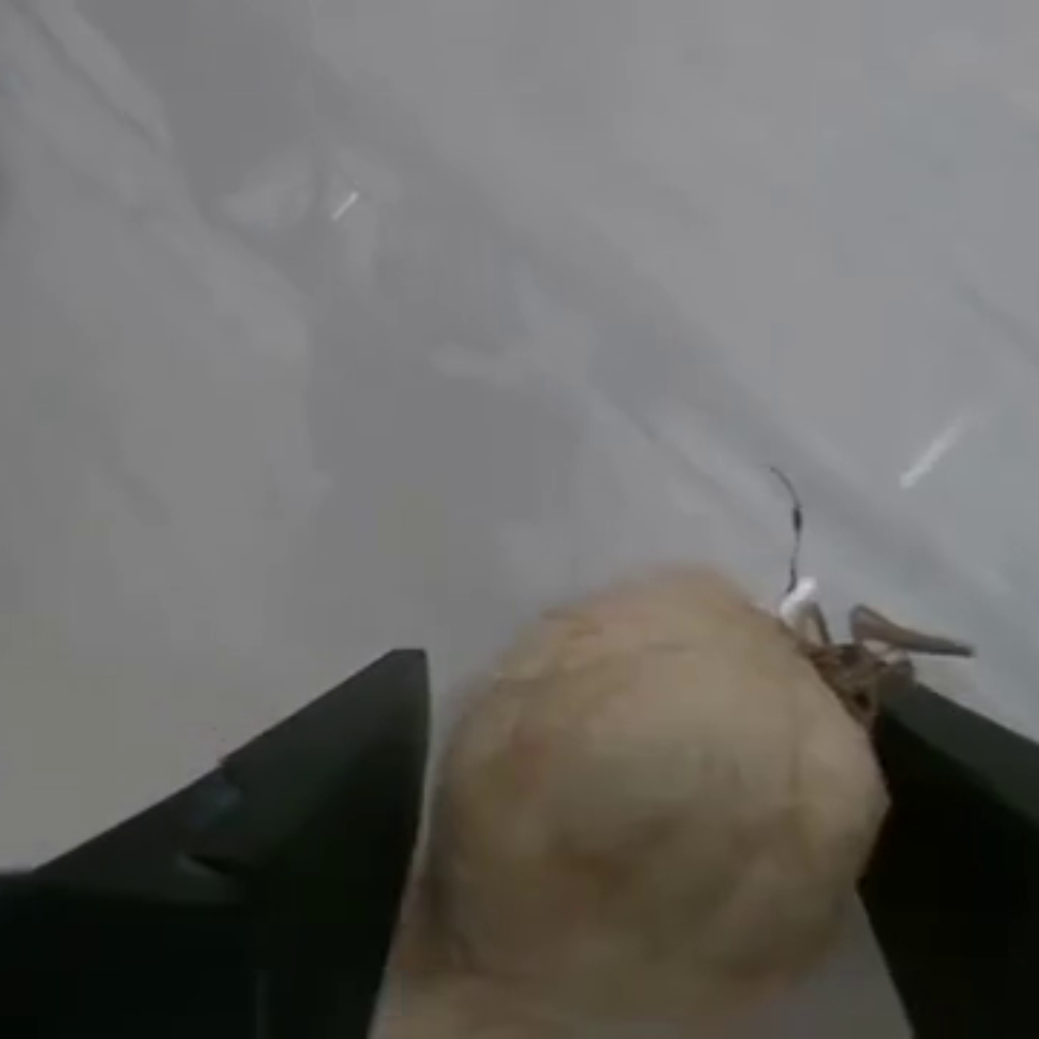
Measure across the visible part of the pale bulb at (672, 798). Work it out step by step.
Physical span ~ 4.0 cm
Opposite edges: (461, 711), (861, 877)
Apparent span = sqrt((861 - 461)**2 + (877 - 711)**2) = 433 px
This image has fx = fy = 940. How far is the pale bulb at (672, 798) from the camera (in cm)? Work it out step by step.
Depth = focal length * physical span / apparent span = 940 * 4.0 / 433 = 8.7 cm
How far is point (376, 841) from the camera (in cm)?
8.2
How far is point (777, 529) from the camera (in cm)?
10.6
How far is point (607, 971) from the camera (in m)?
0.08
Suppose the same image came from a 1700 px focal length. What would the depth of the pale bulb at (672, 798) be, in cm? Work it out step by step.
Depth = focal length * physical span / apparent span = 1700 * 4.0 / 433 = 15.7 cm
